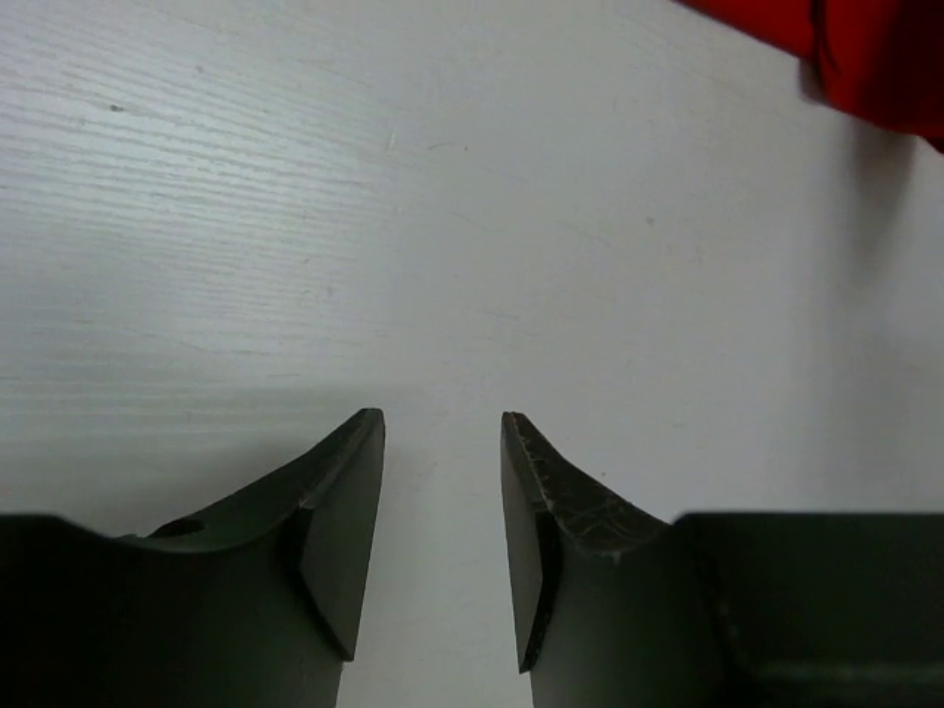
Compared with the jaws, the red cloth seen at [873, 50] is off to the right.
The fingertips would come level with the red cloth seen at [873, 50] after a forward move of 271 mm.
